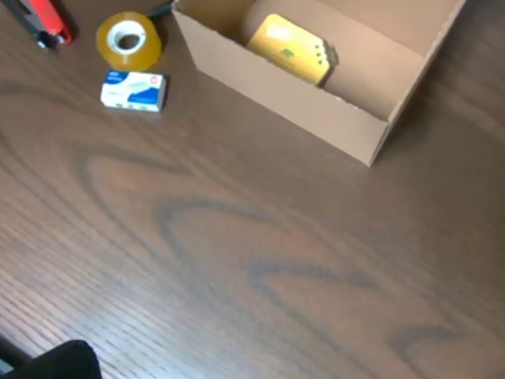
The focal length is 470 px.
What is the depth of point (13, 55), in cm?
44.6
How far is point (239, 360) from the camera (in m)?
0.391
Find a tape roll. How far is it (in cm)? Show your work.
Location: (128, 41)
Edges: (96, 41), (161, 41)
Span in pixels = 161 - 96 = 65 px
Actual span ~ 5.9 cm
Distance from the camera = focal length * actual span / span in pixels = 470 * 5.9 / 65 = 42.7 cm
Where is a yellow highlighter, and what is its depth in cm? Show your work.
Location: (298, 52)
Edges: (257, 29), (331, 69)
Span in pixels = sqrt((331 - 257)**2 + (69 - 29)**2) = 84 px
Actual span ~ 8.1 cm
Distance from the camera = focal length * actual span / span in pixels = 470 * 8.1 / 84 = 45.3 cm
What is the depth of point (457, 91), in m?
0.458
